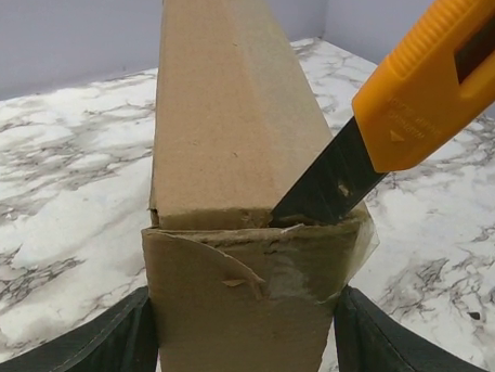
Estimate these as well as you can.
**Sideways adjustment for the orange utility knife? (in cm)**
right by 4.7

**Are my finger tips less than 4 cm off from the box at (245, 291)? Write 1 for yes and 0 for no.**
1

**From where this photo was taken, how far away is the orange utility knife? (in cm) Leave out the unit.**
7.6

